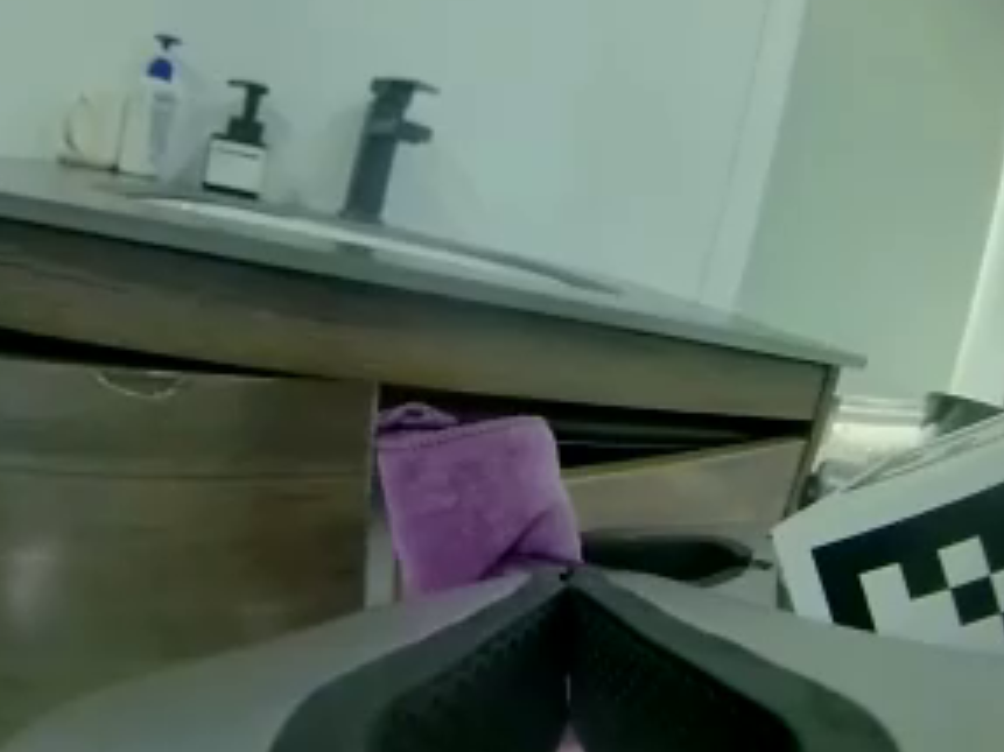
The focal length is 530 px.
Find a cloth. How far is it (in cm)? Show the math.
Position in the image: (474, 498)
Edges: (386, 507), (557, 471)
Size in the image = √((557 − 386)² + (507 − 471)²) = 175 px
Real size ≈ 7.0 cm
Depth = focal length × real size ÷ size in the image = 530 × 7.0 ÷ 175 = 21.2 cm
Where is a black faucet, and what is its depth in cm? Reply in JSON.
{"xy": [386, 131], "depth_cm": 62.6}
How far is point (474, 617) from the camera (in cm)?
8.6
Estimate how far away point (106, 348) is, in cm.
23.1
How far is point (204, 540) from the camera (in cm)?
26.5
